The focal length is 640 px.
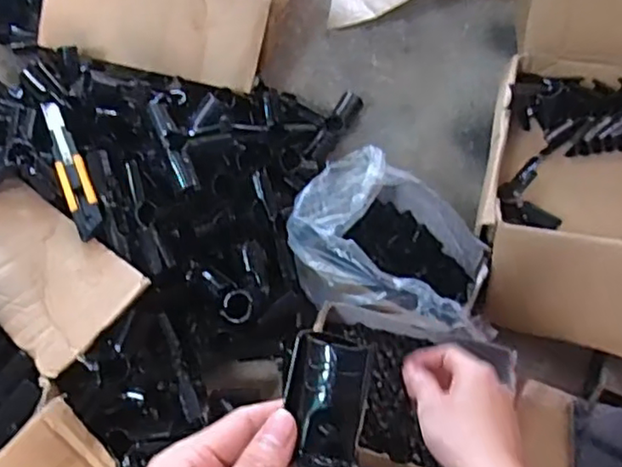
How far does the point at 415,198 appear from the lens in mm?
816

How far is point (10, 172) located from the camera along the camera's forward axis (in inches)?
27.26

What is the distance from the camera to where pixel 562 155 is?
833 millimetres

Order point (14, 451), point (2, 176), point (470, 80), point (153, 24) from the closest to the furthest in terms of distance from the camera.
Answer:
point (14, 451) < point (2, 176) < point (153, 24) < point (470, 80)

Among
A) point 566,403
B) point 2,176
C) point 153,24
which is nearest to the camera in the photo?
point 2,176

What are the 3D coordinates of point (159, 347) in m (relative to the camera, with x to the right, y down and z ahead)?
(-0.164, 0.122, 0.675)

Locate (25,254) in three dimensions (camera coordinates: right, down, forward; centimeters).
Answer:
(-30.4, 2.3, 65.4)

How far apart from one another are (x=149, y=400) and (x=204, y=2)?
1.715 ft

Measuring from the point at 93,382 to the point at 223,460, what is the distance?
39.3cm

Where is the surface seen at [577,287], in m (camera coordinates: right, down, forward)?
(0.297, 0.061, 0.751)

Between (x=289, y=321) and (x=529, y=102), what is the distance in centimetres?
41.6

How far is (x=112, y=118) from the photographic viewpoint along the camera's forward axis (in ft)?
2.53

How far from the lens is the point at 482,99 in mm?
1002

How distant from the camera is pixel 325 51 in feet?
3.29

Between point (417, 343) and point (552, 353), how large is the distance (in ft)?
0.70

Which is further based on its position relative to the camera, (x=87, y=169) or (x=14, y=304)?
(x=87, y=169)

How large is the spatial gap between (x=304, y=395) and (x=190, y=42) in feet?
2.24

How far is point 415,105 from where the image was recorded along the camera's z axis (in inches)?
38.44

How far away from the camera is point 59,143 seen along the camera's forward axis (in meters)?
0.72

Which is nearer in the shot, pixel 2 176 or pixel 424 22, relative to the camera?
pixel 2 176

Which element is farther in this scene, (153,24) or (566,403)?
(153,24)

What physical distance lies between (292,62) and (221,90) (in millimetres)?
189

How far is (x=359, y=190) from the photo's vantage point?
29.25 inches
